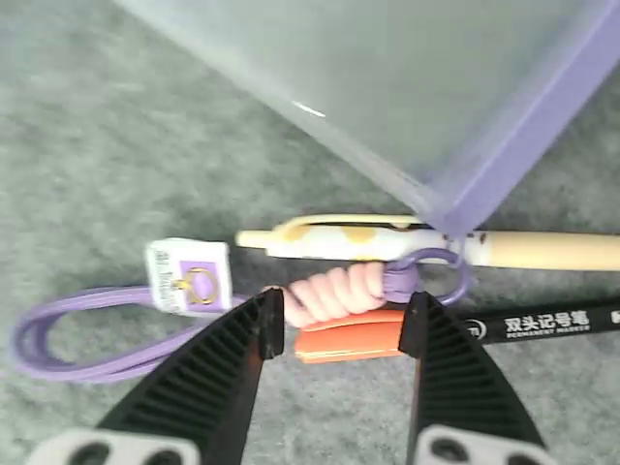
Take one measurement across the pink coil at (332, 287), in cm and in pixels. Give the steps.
True size ≈ 1.7 cm
Opposite edges: (328, 270), (341, 318)
Size in pixels = sqrt((341 - 328)^2 + (318 - 270)^2) = 50 px
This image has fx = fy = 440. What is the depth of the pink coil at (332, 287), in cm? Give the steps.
Distance from the camera = focal length * true size / size in pixels = 440 * 1.7 / 50 = 15.0 cm
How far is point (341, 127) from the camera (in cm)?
14.4
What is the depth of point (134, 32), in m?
0.145
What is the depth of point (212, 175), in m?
0.159
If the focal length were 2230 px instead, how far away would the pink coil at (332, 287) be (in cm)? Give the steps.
Distance from the camera = focal length * true size / size in pixels = 2230 * 1.7 / 50 = 75.8 cm
